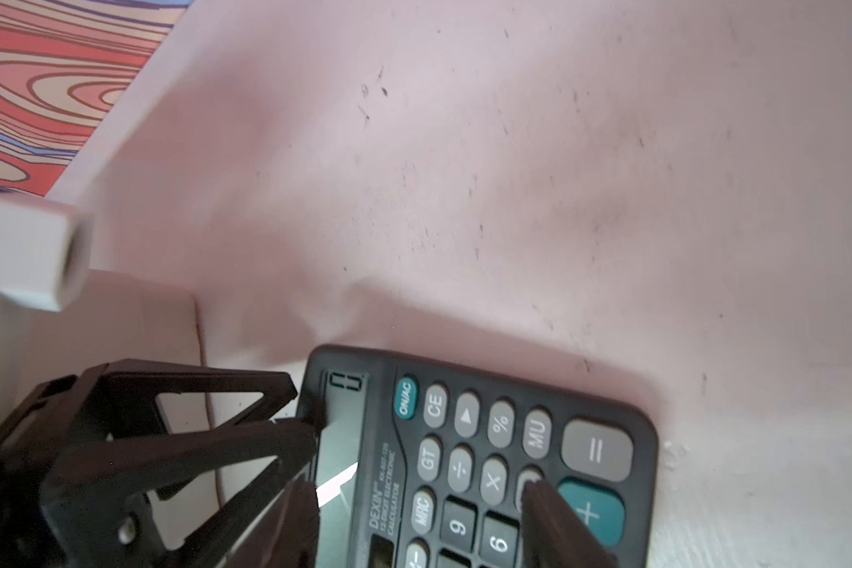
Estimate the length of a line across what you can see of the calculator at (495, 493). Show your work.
Actual size ≈ 15.2 cm
Edge pixels: (314, 480), (651, 505)
Size in pixels = √((651 − 314)² + (505 − 480)²) = 338 px
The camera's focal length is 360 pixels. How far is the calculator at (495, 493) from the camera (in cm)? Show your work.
Distance from the camera = focal length × actual size / size in pixels = 360 × 15.2 / 338 = 16.2 cm
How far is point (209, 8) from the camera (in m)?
0.308
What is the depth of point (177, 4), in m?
0.357
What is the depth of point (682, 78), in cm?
13.6
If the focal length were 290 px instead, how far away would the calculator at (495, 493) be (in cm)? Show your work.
Distance from the camera = focal length × actual size / size in pixels = 290 × 15.2 / 338 = 13.0 cm
